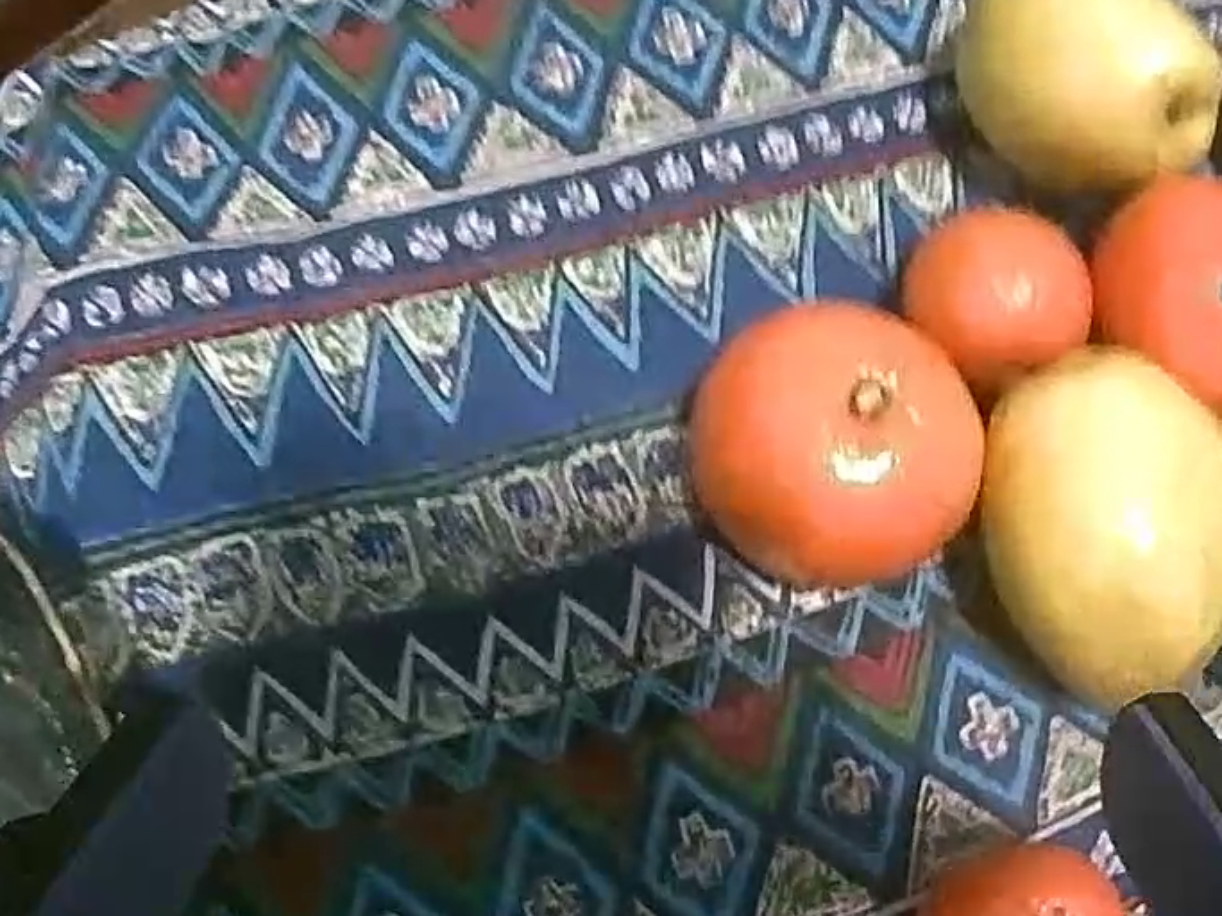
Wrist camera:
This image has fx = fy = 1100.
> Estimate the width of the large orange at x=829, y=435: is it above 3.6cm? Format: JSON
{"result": true}
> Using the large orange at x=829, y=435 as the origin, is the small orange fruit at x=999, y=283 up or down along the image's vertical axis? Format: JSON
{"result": "up"}
